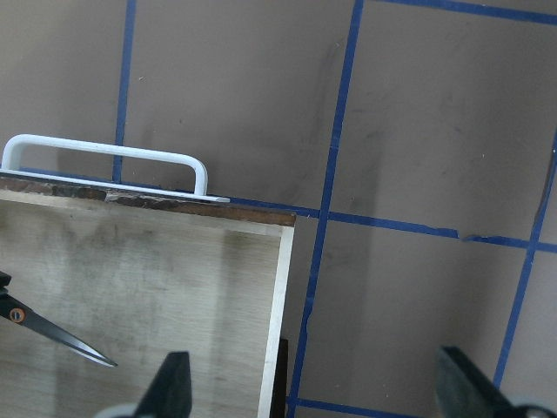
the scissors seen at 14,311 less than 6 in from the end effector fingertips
No.

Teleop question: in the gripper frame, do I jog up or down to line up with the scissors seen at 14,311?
Down.

